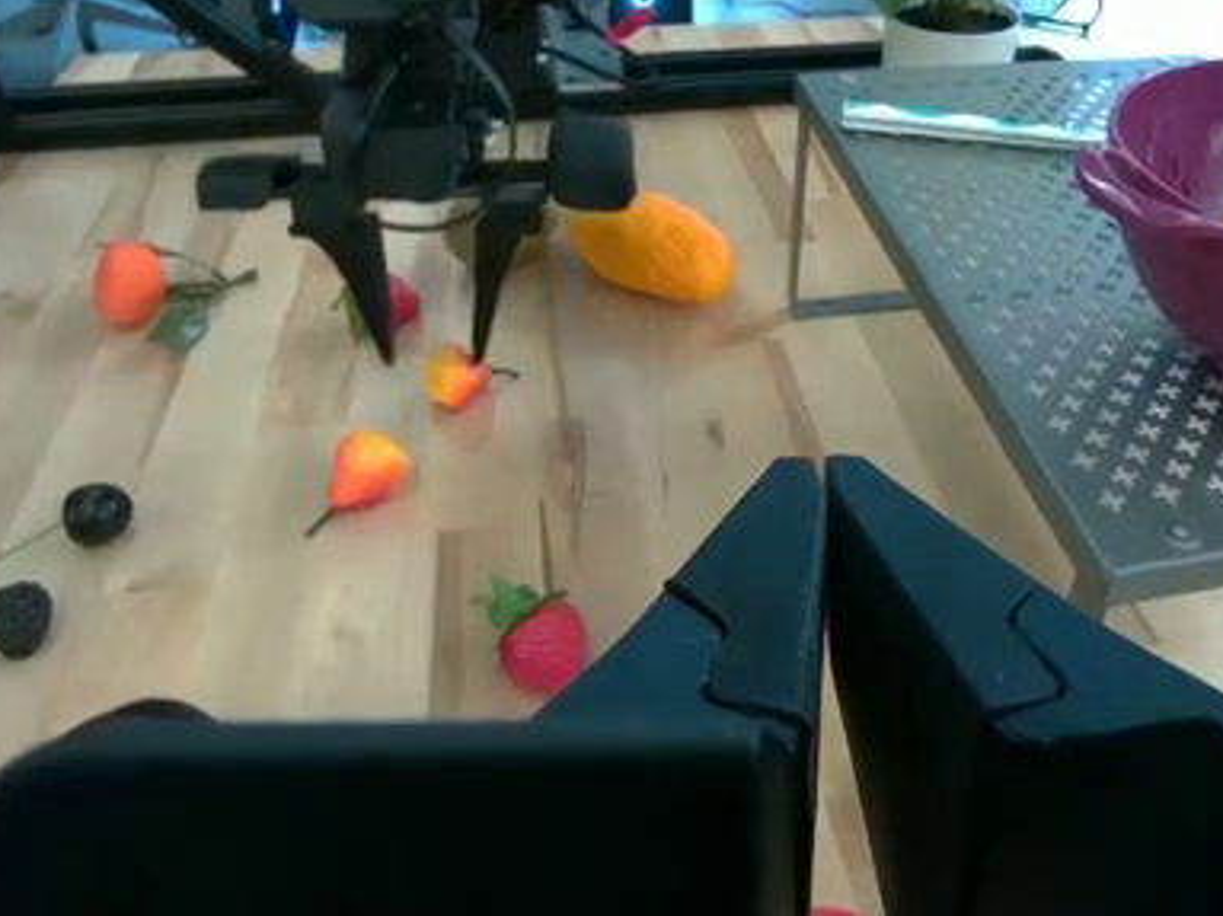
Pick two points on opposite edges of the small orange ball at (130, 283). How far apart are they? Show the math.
True size ~ 4.5 cm
Opposite edges: (130, 240), (130, 327)
Apparent size = 327 - 240 = 87 px
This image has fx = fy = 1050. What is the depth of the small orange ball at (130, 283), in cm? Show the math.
Depth = focal length * true size / apparent size = 1050 * 4.5 / 87 = 54.3 cm
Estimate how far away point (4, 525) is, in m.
0.44
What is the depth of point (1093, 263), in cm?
36.8
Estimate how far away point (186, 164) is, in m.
0.71
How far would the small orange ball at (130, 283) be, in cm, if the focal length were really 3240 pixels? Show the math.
Depth = focal length * true size / apparent size = 3240 * 4.5 / 87 = 167.6 cm
